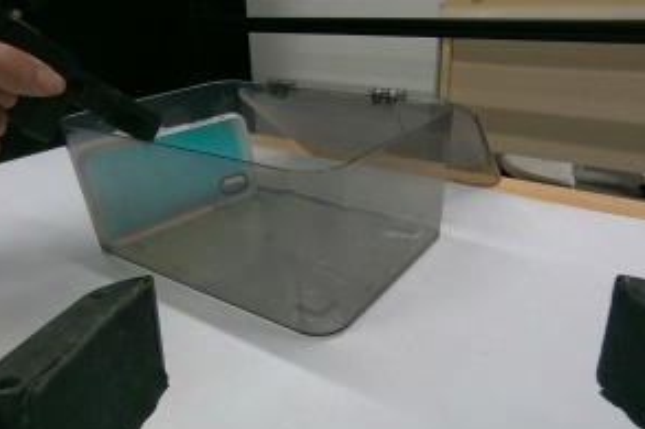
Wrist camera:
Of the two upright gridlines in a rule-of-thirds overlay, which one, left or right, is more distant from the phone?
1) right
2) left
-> 1)
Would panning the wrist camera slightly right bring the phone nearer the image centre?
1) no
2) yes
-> 1)
